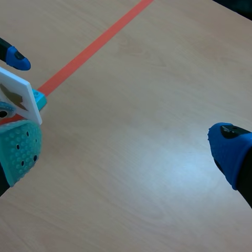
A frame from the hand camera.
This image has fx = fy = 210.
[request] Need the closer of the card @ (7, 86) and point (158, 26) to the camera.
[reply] the card @ (7, 86)
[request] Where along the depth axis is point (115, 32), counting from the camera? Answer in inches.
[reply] 16.7 in
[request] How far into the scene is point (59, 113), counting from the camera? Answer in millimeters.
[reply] 327 mm
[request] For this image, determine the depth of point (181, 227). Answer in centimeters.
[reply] 26.7 cm
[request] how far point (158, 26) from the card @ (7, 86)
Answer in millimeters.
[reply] 333 mm
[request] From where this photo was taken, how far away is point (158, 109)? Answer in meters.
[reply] 0.348 m
